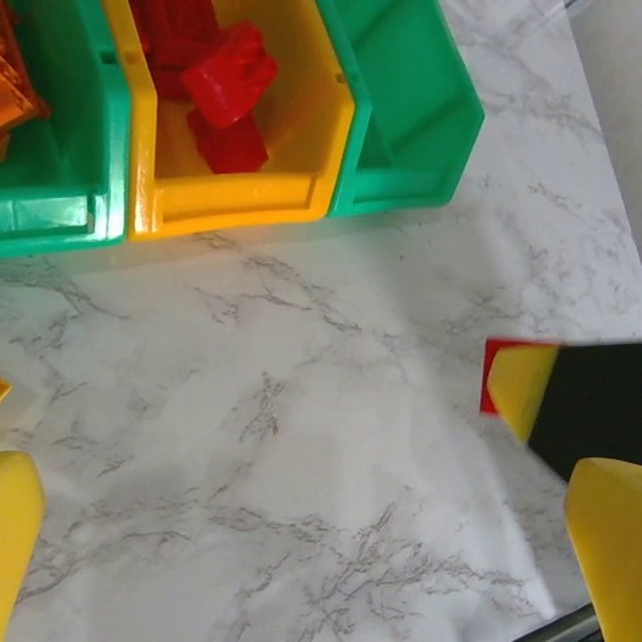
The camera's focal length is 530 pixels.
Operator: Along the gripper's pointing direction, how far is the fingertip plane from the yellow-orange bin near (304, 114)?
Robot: 24.0 centimeters or so.
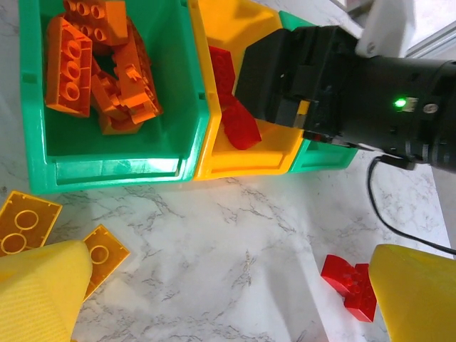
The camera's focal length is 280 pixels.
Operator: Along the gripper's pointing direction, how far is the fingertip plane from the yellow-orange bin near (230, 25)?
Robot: 27.8 centimeters or so.
